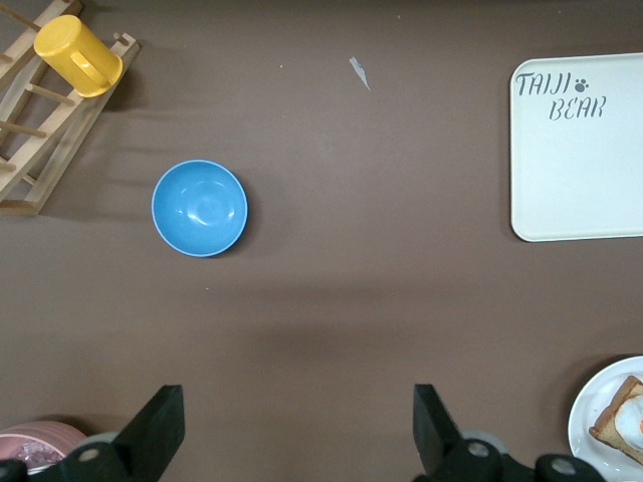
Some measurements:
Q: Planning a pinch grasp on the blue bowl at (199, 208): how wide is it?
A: 5.2 in
